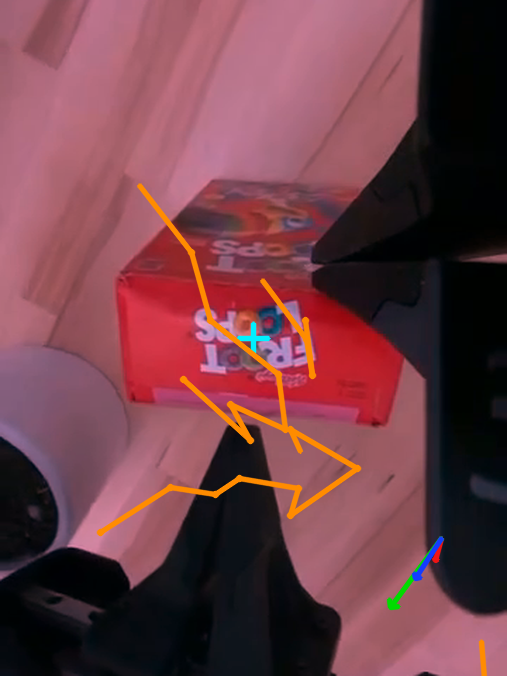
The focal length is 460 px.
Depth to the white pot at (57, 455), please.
About 22 centimeters.
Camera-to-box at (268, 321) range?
About 11 centimeters.
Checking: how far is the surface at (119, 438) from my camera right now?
About 27 centimeters.
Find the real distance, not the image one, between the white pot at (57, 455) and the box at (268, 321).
About 15 centimeters.
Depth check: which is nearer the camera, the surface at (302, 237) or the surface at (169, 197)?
The surface at (302, 237).
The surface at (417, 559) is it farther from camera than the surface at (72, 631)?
Yes.
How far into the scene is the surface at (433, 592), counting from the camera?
About 30 centimeters.
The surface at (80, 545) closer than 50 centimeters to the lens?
Yes.
